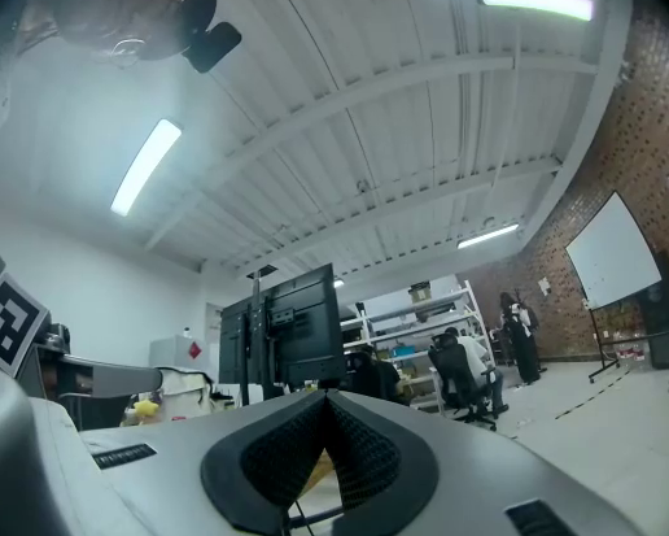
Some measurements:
Determine whether pixel [497, 240] is positioned at a distance of less than 300 centimetres from the camera. Reply YES or NO.
Answer: NO
Under 70 centimetres from the camera, pixel [311, 288]? Reply YES or NO.
Answer: NO
Measure pixel [333, 209] to pixel [436, 284], straight line. Give it in centimetres. Just the number.
Answer: 333
From this vantage point, how far off is pixel [333, 209], in centimetres? Just the number.
Answer: 308
Determine whether pixel [436, 284] is positioned farther from the camera than pixel [186, 264]. Reply YES or NO.
Answer: YES
I'd like the distance from the camera to pixel [288, 123]. Give it in centimetres. Just the number.
Answer: 170
Range to pixel [384, 275], in centimetres? Just the number.
Answer: 503
